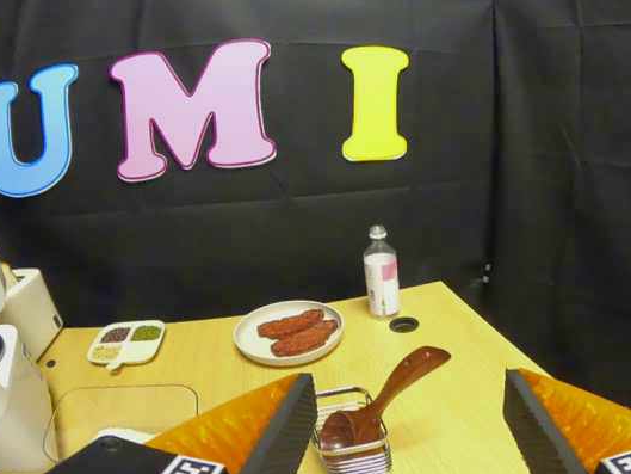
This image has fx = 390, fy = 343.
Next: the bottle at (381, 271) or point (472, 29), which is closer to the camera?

bottle at (381, 271)

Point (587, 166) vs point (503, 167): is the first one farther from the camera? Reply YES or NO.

NO

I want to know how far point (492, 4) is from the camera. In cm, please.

84.5

